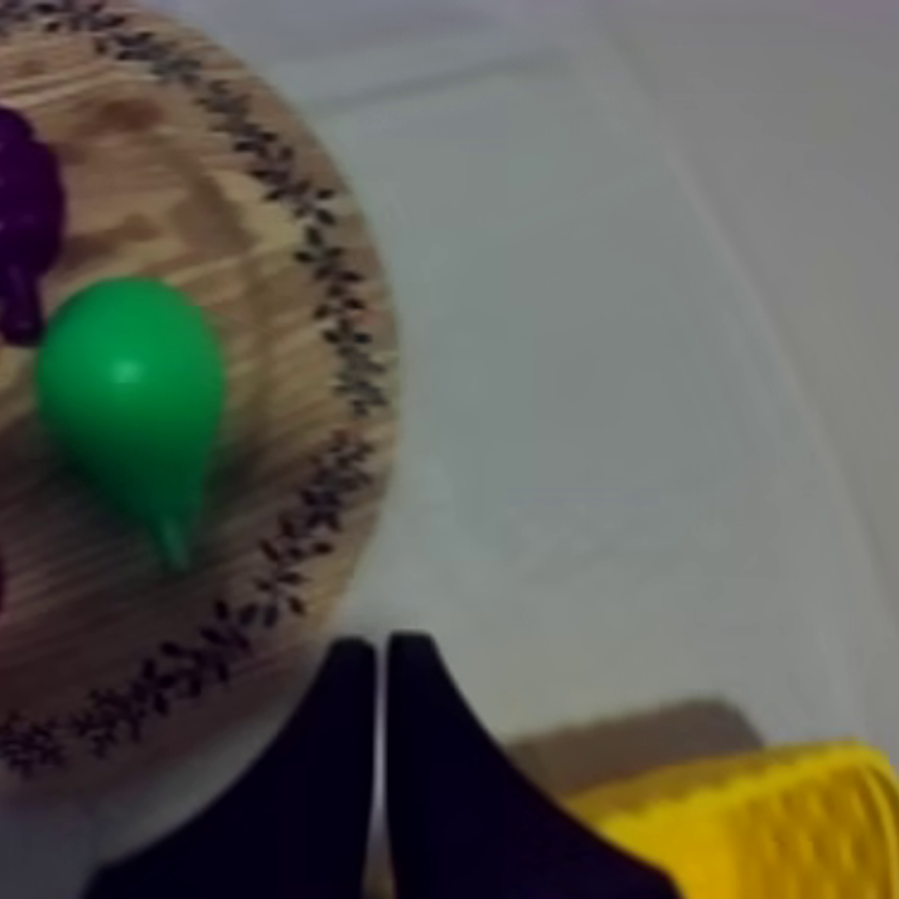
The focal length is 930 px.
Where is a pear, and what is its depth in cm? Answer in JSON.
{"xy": [137, 398], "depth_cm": 26.5}
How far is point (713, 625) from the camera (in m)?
0.407
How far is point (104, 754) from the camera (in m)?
0.277
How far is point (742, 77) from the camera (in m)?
0.419
